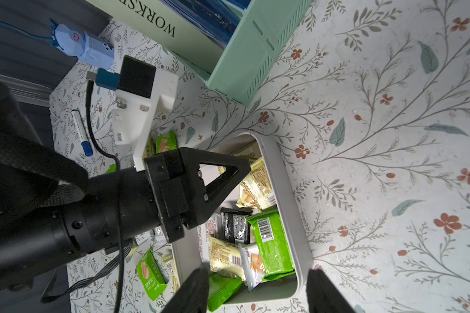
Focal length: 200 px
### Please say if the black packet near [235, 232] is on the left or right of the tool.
Left.

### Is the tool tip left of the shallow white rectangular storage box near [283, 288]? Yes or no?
Yes.

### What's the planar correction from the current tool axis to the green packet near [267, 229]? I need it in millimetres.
Right 8 millimetres, then down 83 millimetres.

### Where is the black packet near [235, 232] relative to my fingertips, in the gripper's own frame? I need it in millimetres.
Left 37 millimetres, then down 126 millimetres, then forward 159 millimetres.

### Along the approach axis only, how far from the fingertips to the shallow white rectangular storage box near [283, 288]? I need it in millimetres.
86 millimetres.

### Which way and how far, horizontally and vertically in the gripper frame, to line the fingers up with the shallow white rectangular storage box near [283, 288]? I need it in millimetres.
Right 26 millimetres, then down 136 millimetres.

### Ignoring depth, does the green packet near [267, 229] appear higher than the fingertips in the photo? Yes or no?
Yes.

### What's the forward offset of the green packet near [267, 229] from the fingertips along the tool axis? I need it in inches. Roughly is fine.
5 inches.

